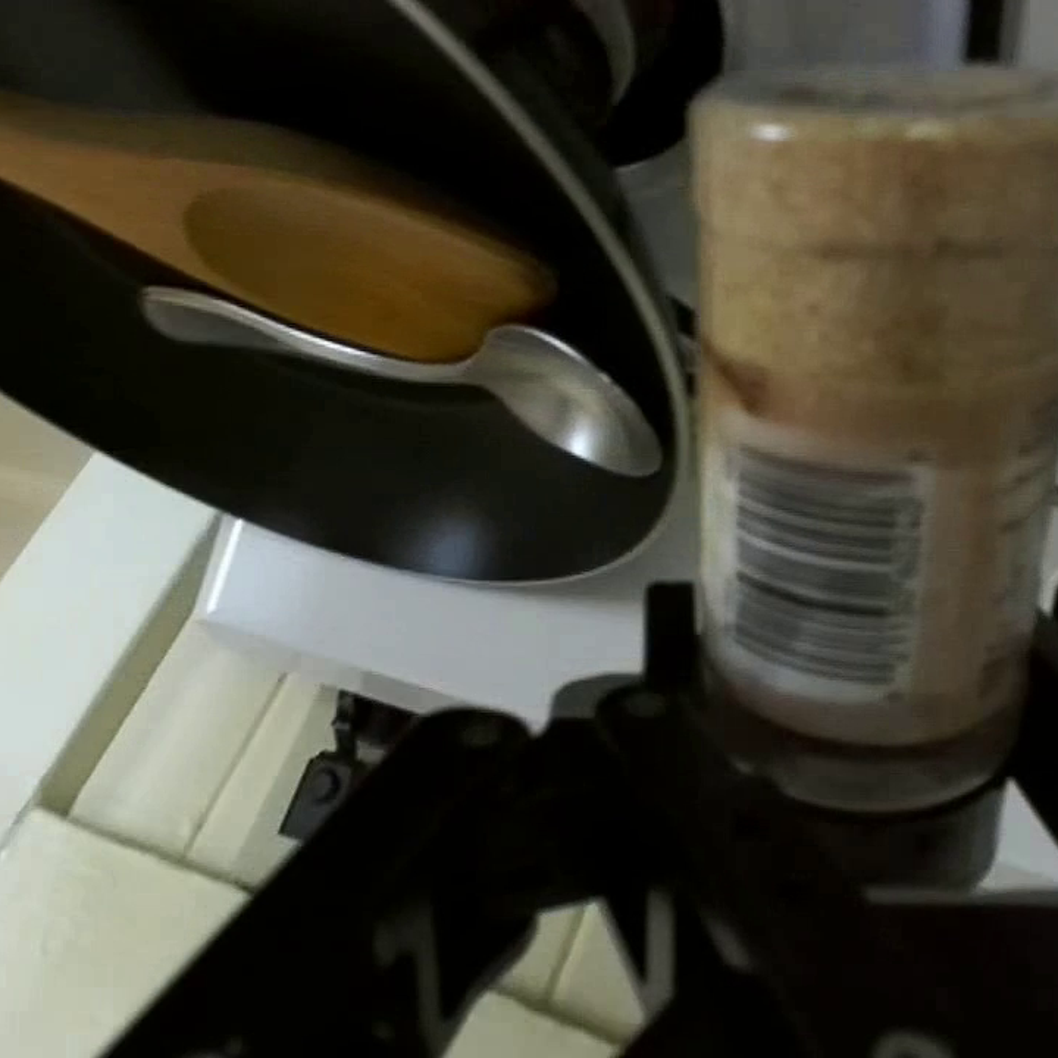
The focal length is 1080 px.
Q: Someone named the side of the wooden spoon at (x=294, y=225) that the metal spoon at (x=529, y=369) is on and got it right. Which side did they name, right or left?
A: right
Q: If the arm carries something sideways from the wooden spoon at (x=294, y=225) to the metal spoon at (x=529, y=369), which direction does it move across the picture, left or right?
A: right
